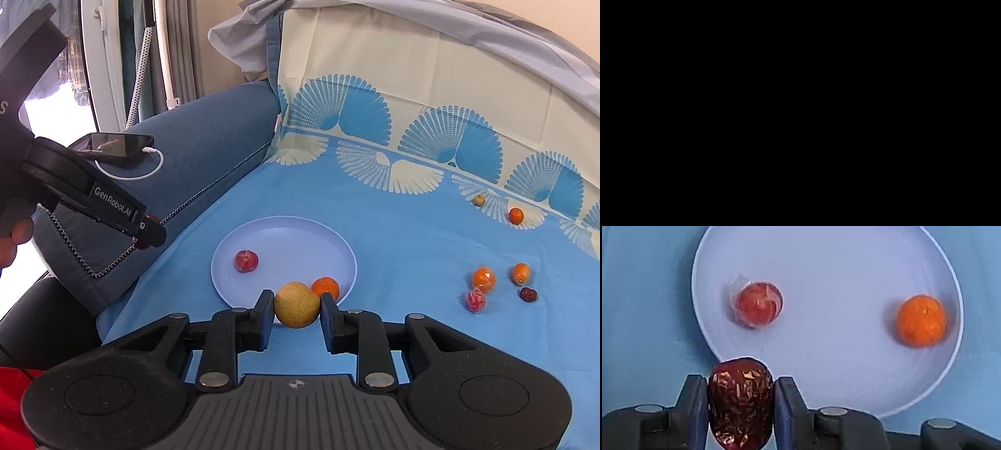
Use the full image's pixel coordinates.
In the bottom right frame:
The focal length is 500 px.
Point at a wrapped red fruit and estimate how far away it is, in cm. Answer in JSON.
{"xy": [758, 303], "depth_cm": 33.3}
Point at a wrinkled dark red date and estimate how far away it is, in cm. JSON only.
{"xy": [740, 410], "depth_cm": 13.6}
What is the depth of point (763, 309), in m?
0.334
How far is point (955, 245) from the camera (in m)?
0.411
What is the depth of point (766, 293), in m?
0.335
